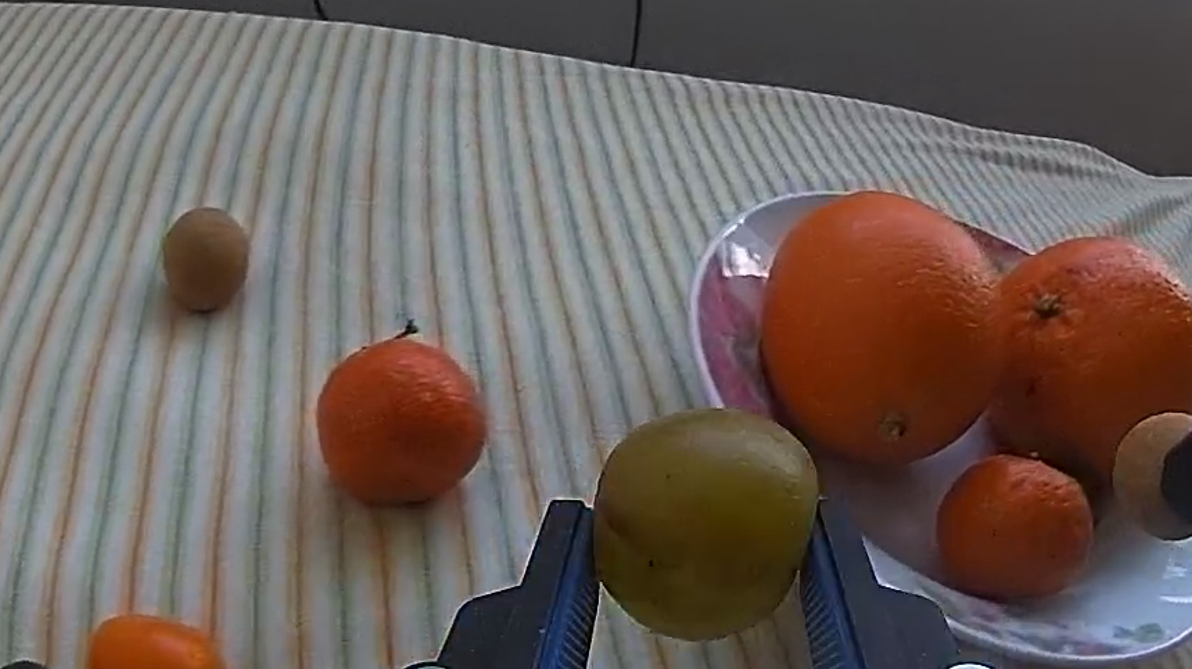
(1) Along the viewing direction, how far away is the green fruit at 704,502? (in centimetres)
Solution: It's about 10.3 cm away.
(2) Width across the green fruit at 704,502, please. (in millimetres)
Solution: That'd be about 28 mm.
